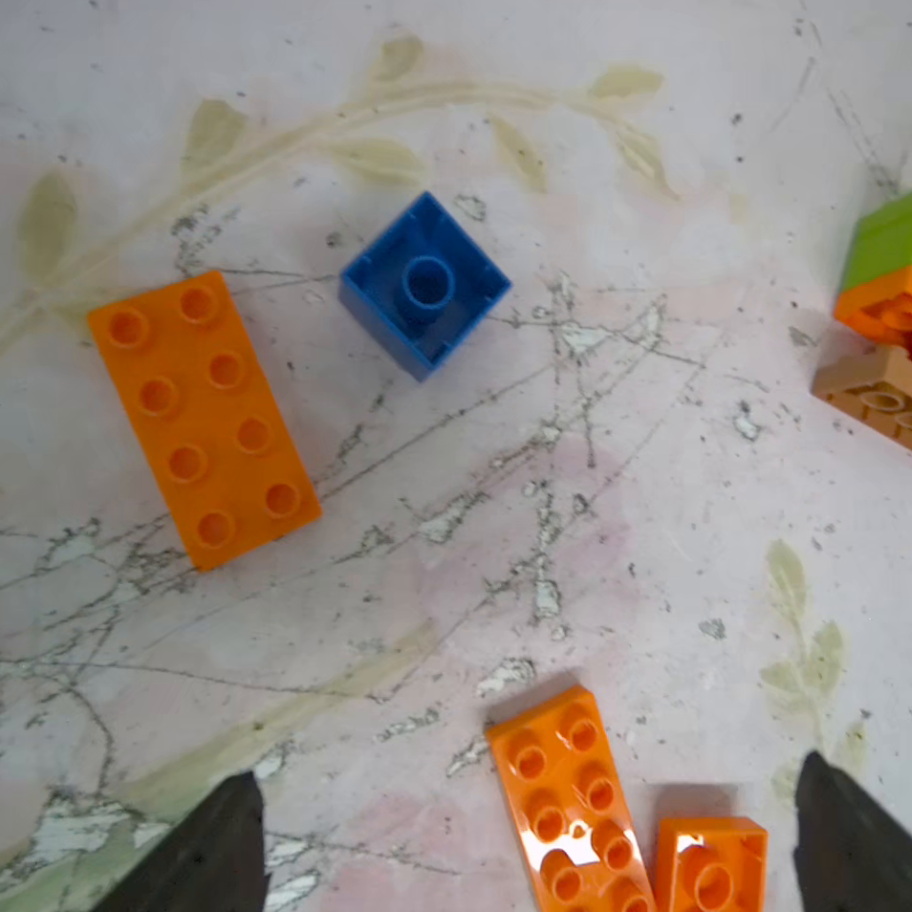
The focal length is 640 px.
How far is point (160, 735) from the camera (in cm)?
15.6
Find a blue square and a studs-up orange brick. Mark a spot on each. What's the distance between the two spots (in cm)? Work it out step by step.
Blue square: at (423, 284), depth ~ 17.0 cm
Studs-up orange brick: at (174, 344), depth ~ 15.5 cm
Gap across the image ~ 6.0 cm
Depth gap = 17.0 - 15.5 = 1.5 cm
Straight-line distance = sqrt(gap across the image**2 + depth gap**2) = sqrt(6.0**2 + 1.5**2) = 6.2 cm
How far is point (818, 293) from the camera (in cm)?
23.3
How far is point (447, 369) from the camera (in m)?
0.186
